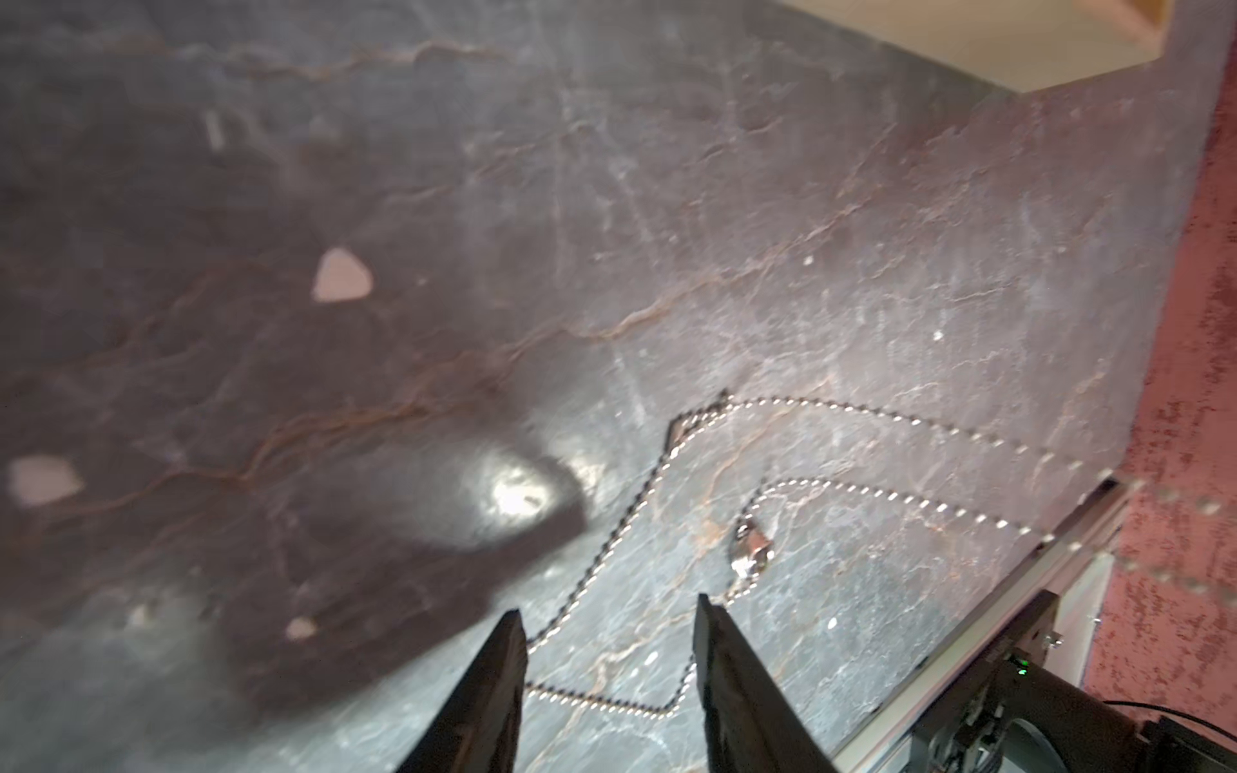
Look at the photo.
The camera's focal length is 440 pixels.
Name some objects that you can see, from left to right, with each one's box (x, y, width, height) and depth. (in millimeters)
silver ball chain: [526, 395, 711, 325], 152 mm
light wooden box: [783, 0, 390, 91], 141 mm

